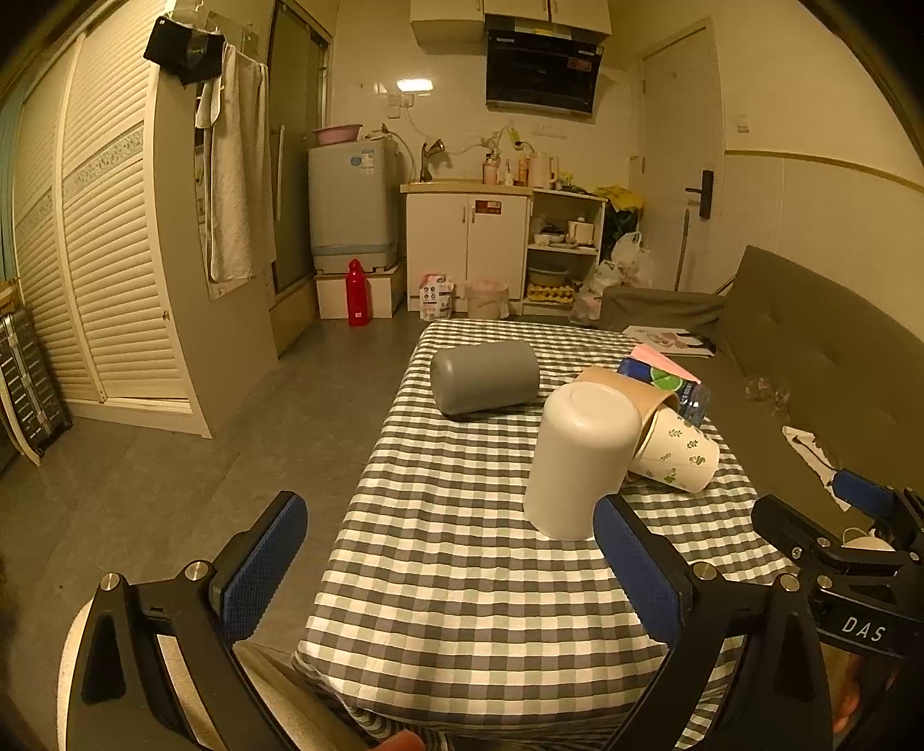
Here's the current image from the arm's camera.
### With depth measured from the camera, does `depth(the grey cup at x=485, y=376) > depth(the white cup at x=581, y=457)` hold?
Yes.

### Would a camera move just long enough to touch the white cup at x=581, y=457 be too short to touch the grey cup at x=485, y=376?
Yes.

